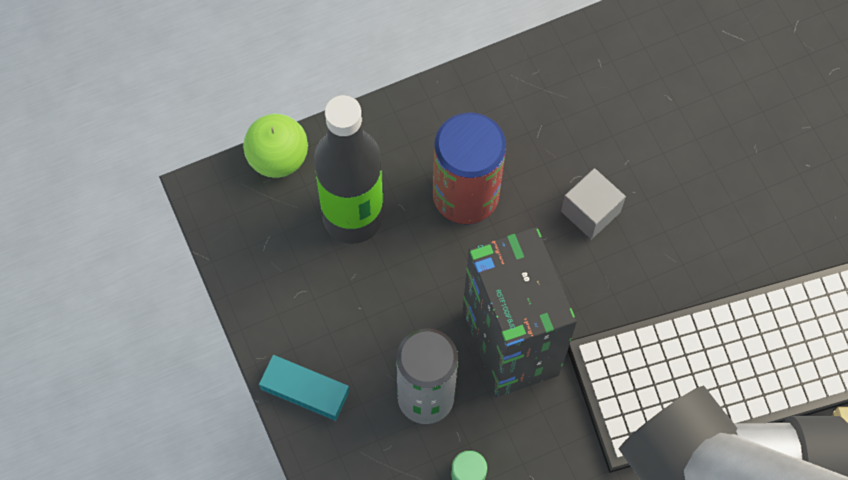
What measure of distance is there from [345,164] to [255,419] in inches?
30.87

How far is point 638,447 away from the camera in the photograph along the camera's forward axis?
1096 mm

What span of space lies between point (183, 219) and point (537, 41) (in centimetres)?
40.8

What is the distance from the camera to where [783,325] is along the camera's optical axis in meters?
1.414

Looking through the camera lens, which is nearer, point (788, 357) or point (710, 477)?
point (710, 477)

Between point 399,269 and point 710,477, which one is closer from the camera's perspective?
point 710,477

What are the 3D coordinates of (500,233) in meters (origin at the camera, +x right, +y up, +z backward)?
(0.075, 0.006, -1.464)

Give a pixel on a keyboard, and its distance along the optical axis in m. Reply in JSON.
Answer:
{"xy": [725, 351], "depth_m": 1.407}

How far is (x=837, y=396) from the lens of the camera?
1.392m

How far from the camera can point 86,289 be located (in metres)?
2.076

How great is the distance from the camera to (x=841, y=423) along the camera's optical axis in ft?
3.630

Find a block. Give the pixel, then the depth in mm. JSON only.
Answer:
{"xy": [304, 387], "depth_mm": 1386}

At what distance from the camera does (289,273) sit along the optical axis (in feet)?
4.746

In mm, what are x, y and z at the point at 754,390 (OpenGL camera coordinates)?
(309, -141, -1390)

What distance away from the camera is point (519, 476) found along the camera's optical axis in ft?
4.513

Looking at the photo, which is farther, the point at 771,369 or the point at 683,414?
the point at 771,369

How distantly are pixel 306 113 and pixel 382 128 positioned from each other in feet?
2.266

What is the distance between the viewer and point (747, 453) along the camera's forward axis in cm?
104.2

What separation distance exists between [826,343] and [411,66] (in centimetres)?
96.2
